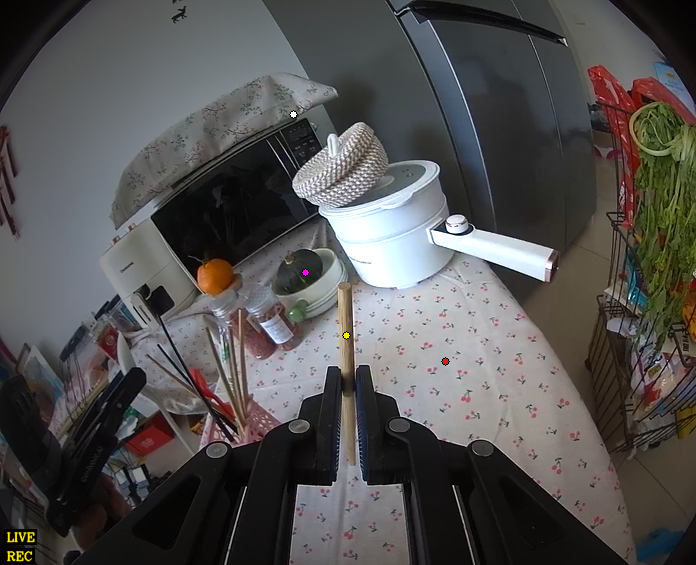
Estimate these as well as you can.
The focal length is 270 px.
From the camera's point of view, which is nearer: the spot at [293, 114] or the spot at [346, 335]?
The spot at [346, 335].
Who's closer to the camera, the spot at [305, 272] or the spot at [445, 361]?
The spot at [445, 361].
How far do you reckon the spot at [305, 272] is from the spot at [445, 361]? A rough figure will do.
309 mm.
